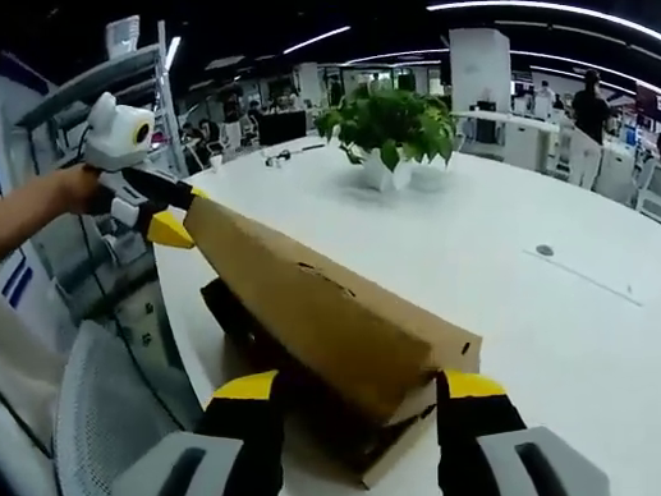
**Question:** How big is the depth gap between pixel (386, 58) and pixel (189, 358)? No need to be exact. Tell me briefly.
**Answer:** By about 480 cm.

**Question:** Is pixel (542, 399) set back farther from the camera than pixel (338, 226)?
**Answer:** No

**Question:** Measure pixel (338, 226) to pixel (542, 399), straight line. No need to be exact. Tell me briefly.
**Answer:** Around 50 cm, point to point.

